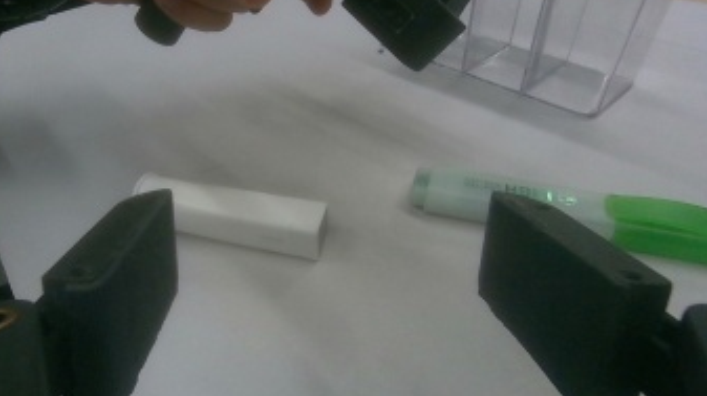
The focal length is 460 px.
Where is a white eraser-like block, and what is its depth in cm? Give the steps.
Location: (259, 221)
Edge pixels: (224, 240), (233, 188)
Apparent size = √((233 − 224)² + (240 − 188)²) = 53 px
Actual size ≈ 2.4 cm
Depth = focal length × actual size ÷ apparent size = 460 × 2.4 ÷ 53 = 20.8 cm
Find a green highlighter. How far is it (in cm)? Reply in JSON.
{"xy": [668, 229], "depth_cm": 17.9}
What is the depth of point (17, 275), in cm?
21.4
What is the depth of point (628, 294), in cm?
6.4
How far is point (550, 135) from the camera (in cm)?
25.3
